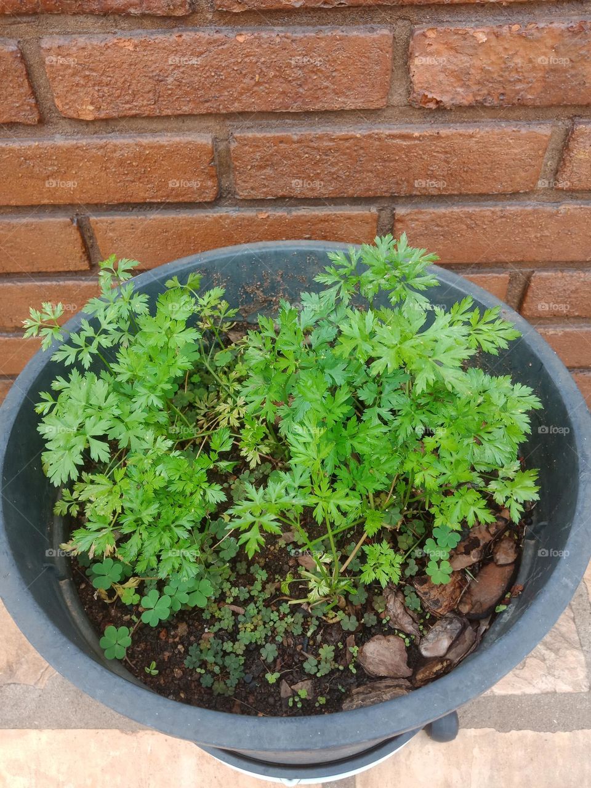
please estimate depth for the red brick near (218, 70)
(in centimetres) Just the number. 56.3
Give me a length estimate for the red brick near (218, 70). (in centimetres) Just the number. 21.9
Report the depth value at the piece of bark mulch near (376, 692). (in centimetres) Just the number. 52.1
